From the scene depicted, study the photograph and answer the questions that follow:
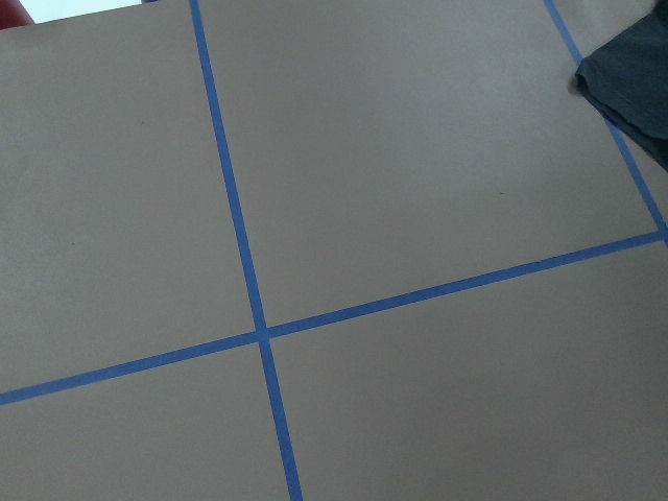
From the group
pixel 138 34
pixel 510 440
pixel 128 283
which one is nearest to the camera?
pixel 510 440

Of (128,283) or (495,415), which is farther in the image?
(128,283)

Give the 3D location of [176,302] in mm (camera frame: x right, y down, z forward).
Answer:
(-144, 45, 443)

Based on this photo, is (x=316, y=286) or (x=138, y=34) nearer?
(x=316, y=286)

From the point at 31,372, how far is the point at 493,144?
0.486m

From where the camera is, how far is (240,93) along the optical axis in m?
0.515

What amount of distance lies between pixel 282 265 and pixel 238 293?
0.048 m

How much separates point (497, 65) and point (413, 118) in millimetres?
119

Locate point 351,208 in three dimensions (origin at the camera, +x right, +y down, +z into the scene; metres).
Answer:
(0.016, -0.044, 0.476)

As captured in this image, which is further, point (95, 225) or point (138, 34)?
point (138, 34)

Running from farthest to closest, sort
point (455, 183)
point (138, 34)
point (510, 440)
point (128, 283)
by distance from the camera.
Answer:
point (138, 34), point (455, 183), point (128, 283), point (510, 440)

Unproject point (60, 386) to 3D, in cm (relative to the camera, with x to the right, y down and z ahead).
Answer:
(-23.7, 11.5, 41.7)

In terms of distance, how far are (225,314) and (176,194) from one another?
131mm

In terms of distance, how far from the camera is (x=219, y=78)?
52.0 centimetres

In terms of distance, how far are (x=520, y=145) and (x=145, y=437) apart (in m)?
0.451

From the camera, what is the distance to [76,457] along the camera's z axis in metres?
0.400

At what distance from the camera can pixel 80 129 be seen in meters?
0.497

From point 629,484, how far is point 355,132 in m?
0.404

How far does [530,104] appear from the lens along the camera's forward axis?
52.0 centimetres

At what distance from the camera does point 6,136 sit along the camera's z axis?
1.615 ft

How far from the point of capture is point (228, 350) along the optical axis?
0.431 meters

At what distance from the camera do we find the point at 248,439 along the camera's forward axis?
40.8cm

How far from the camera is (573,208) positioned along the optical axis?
0.482 metres
